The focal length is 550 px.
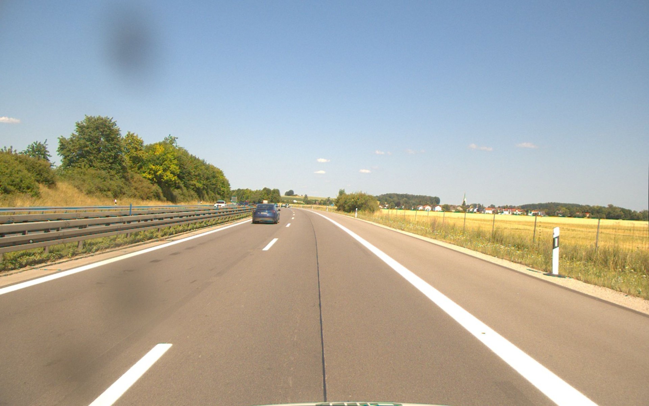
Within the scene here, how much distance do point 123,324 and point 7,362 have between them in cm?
176

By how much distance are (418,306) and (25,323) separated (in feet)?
17.4

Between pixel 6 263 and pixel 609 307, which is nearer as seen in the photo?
pixel 609 307

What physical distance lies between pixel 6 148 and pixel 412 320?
5855 centimetres

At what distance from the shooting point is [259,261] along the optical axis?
1412 centimetres

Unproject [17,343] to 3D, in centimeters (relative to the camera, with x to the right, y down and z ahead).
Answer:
(-340, 149, 594)

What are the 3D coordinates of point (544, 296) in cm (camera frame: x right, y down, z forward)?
(363, 155, 922)

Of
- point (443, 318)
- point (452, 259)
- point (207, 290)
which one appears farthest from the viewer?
point (452, 259)

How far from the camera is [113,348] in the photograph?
5.67 meters

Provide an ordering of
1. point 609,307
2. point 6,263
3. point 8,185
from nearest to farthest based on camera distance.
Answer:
point 609,307 → point 6,263 → point 8,185

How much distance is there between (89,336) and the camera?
20.4ft

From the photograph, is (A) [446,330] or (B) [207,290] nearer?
(A) [446,330]

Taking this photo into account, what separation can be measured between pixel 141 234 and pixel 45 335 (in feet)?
49.7

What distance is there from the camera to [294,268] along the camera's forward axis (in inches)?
500

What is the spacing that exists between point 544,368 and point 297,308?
3806 mm

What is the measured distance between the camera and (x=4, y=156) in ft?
163

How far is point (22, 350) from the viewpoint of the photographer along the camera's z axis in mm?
5648

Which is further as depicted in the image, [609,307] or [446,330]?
[609,307]

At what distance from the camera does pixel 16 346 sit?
5.87 metres

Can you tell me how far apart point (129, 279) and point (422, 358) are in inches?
284

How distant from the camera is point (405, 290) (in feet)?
31.6

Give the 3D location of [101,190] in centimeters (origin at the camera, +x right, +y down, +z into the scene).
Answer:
(-2923, -107, 6984)

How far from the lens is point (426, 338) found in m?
6.19
